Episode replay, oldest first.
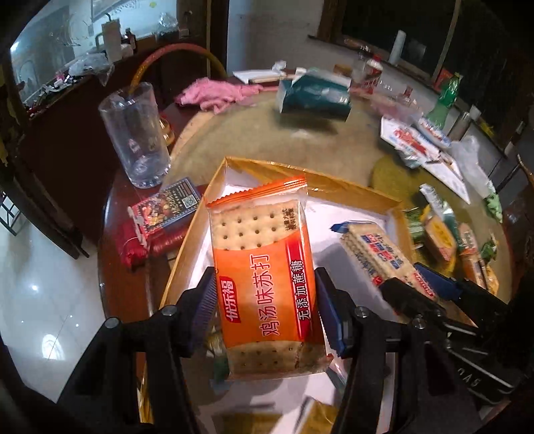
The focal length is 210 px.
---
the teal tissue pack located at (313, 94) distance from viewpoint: 333 millimeters
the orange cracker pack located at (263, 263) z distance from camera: 106 millimeters
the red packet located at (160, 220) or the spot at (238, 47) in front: the red packet located at (160, 220)
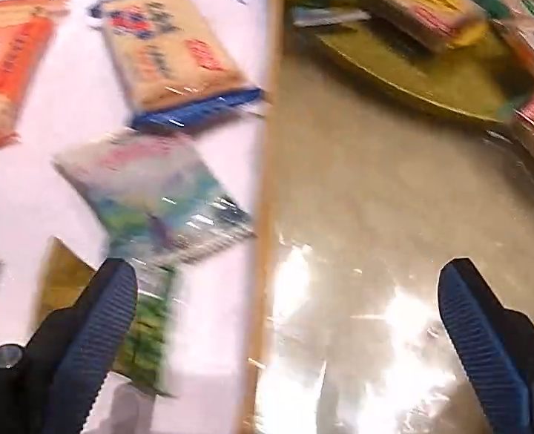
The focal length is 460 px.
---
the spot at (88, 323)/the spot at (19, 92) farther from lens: the spot at (19, 92)
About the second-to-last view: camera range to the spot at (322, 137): 388 millimeters
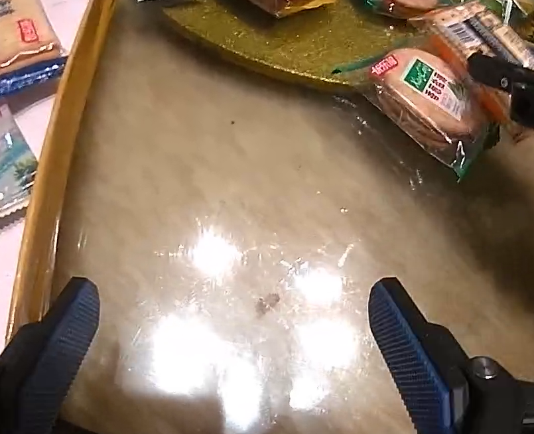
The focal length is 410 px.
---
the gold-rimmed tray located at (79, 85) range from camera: 165 millimeters
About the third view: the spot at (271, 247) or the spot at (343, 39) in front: the spot at (271, 247)
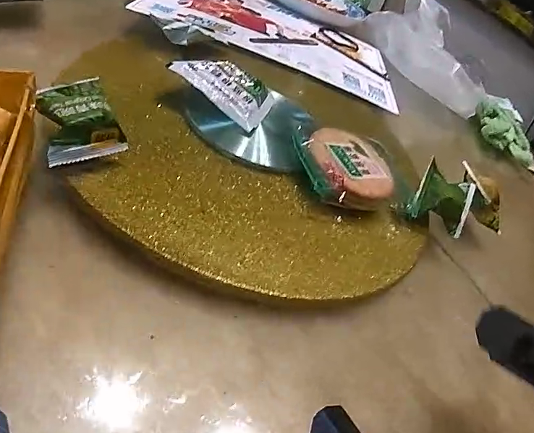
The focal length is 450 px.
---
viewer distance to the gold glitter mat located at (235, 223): 277 millimeters
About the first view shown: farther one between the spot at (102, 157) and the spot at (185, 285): the spot at (102, 157)
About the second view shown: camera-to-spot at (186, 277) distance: 197 millimeters
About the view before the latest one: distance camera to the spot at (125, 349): 177 millimeters
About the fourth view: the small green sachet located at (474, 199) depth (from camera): 379 millimeters
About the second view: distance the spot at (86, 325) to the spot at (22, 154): 165 millimeters
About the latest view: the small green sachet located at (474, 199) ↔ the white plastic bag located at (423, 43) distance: 303 millimeters
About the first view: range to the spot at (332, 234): 226 millimeters
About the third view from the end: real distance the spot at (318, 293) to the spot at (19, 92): 198 millimeters
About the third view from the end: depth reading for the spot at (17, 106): 223 millimeters
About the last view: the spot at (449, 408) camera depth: 269 millimeters
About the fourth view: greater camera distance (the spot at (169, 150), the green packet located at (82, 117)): the spot at (169, 150)
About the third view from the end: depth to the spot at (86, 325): 93 millimeters
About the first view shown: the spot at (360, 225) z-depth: 162 millimeters
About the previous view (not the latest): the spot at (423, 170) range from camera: 257 millimeters
